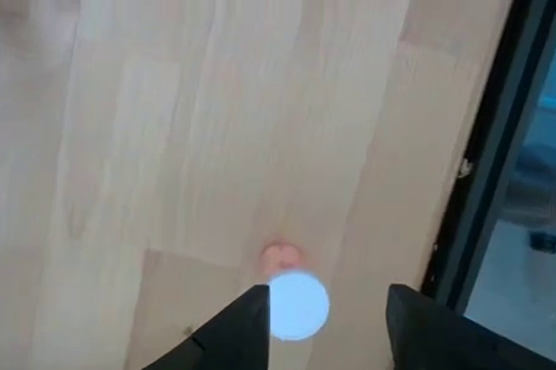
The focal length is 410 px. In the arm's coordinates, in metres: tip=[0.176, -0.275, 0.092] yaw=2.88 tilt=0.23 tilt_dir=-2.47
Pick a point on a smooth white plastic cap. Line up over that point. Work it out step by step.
Smooth white plastic cap: pixel (300, 299)
Where the gripper would land: (303, 269)
Gap right in the image ≈ -0.001 m
Gap up in the image ≈ -0.011 m
Image right, in the arm's axes = (cos(yaw), sin(yaw)) = (cos(2.88), sin(2.88)) = (-0.966, 0.259)
Image up, in the arm's axes = (-sin(yaw), cos(yaw)) = (-0.259, -0.966)
Move = gap right · image right + gap up · image up = -0.001 · (-0.966, 0.259) + (-0.011) · (-0.259, -0.966) = (0.004, 0.010) m
Target = tip + move = (0.176, -0.275) + (0.004, 0.010) = (0.180, -0.265) m
Distance to move = √(0.004² + 0.010²) = 0.011 m
Lined up before moving (within 0.02 m)? 0.011 < 0.02, so yes
